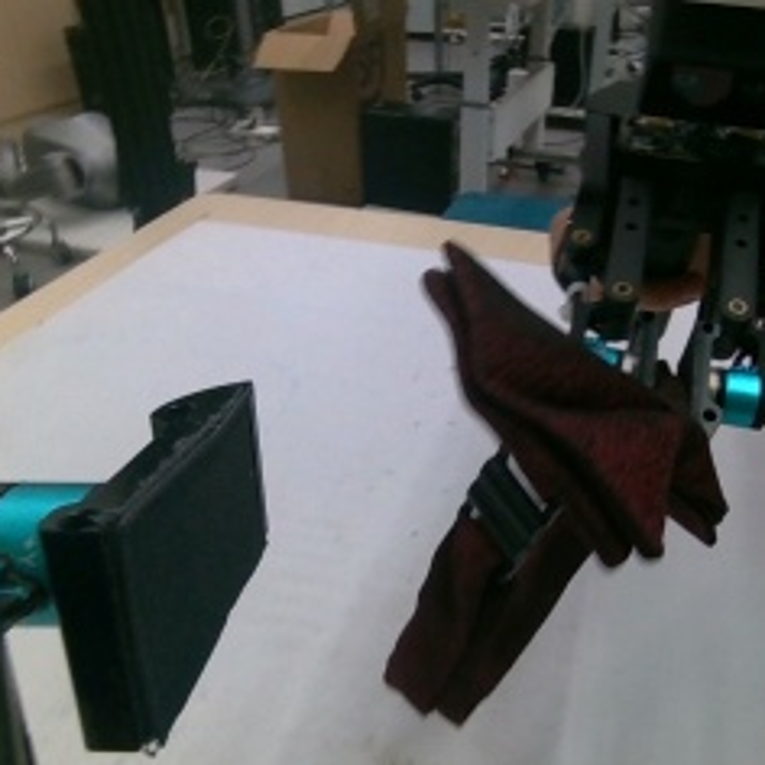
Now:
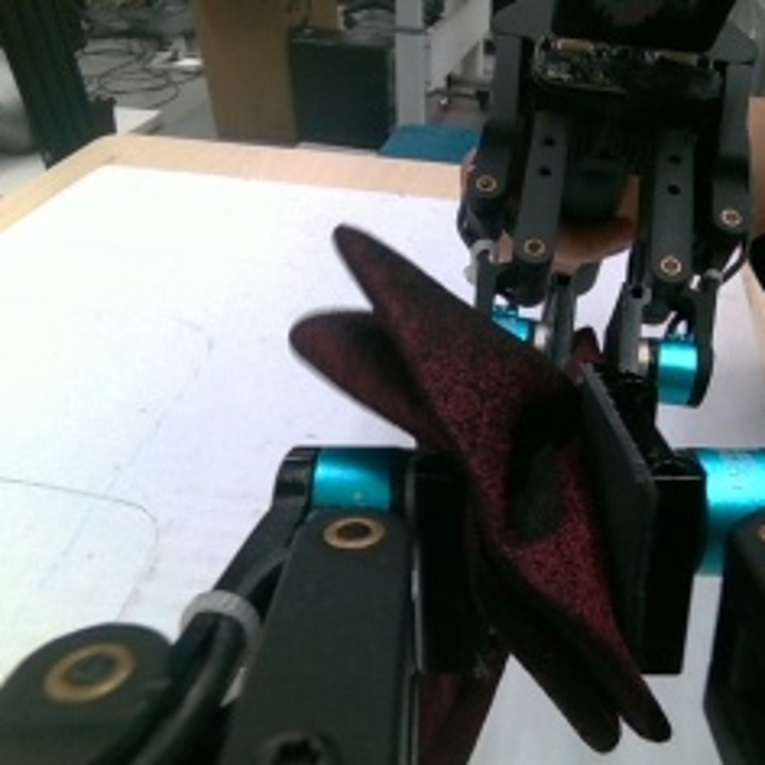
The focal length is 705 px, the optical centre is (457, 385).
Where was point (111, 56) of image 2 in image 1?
[195, 123]
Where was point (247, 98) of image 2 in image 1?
[319, 164]
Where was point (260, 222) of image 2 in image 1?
[342, 276]
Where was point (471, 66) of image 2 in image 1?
[532, 139]
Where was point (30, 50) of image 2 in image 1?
[132, 115]
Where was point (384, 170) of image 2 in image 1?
[454, 233]
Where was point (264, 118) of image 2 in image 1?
[333, 182]
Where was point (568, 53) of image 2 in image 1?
[651, 128]
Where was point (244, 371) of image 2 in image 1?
[326, 409]
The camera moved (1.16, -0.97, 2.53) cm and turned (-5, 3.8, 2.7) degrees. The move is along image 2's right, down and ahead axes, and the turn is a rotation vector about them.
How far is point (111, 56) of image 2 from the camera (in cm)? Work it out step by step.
Match in image 1: (195, 123)
Lens distortion: small
With the camera's turn undone = (195, 123) rotated by (5, -3.8, -2.7) degrees = (115, 56)
Disparity in x = 115 − 111 = 4 px, too small to triangulate
Depth ≈ 307.9 cm
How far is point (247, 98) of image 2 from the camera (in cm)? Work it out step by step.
Match in image 1: (319, 164)
Lens distortion: small
With the camera's turn undone = (319, 164) rotated by (5, -3.8, -2.7) degrees = (252, 98)
Disparity in x = 252 − 247 = 5 px, too small to triangulate
Depth ≈ 230.1 cm
